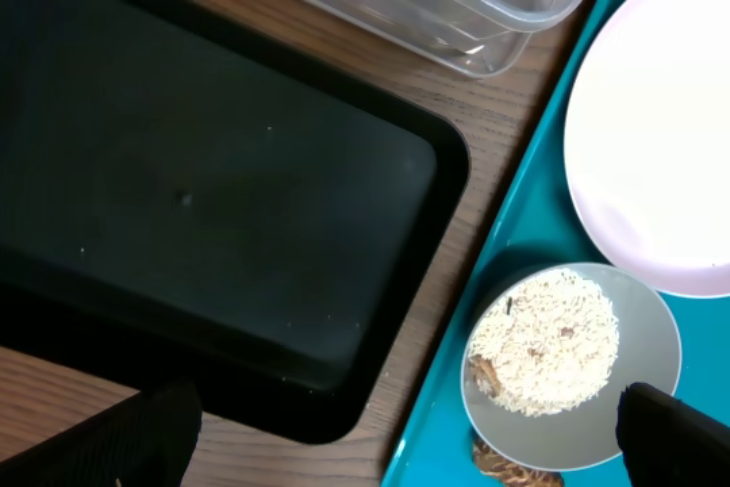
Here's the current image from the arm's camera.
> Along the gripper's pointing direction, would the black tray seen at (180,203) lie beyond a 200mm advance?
no
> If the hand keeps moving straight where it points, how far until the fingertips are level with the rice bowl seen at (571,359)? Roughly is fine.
135mm
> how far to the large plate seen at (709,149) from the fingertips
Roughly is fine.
254mm
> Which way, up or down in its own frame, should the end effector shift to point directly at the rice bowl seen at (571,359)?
down
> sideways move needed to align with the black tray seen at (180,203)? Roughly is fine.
127mm to the left
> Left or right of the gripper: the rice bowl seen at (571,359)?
right
